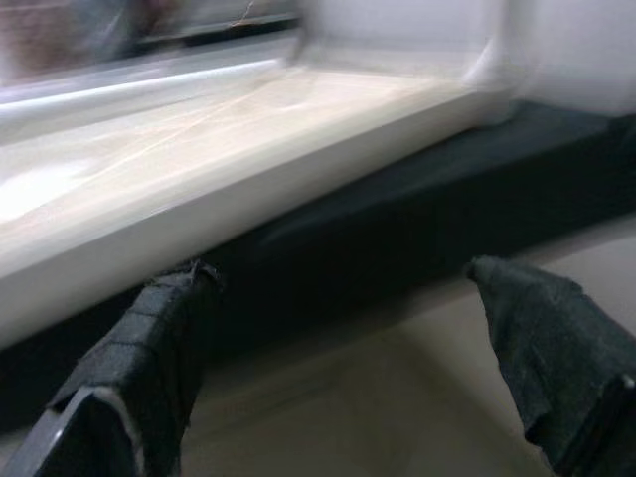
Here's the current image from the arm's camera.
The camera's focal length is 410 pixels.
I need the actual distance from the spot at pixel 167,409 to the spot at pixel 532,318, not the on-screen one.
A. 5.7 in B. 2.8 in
B. 2.8 in
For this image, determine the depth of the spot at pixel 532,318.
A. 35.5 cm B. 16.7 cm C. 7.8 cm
C. 7.8 cm
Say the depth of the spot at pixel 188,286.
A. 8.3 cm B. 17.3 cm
A. 8.3 cm
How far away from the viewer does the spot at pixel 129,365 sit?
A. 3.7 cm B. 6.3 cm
B. 6.3 cm
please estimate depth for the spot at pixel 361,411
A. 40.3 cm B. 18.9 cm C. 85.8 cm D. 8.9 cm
C. 85.8 cm
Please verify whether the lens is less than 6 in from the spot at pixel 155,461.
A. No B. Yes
B. Yes
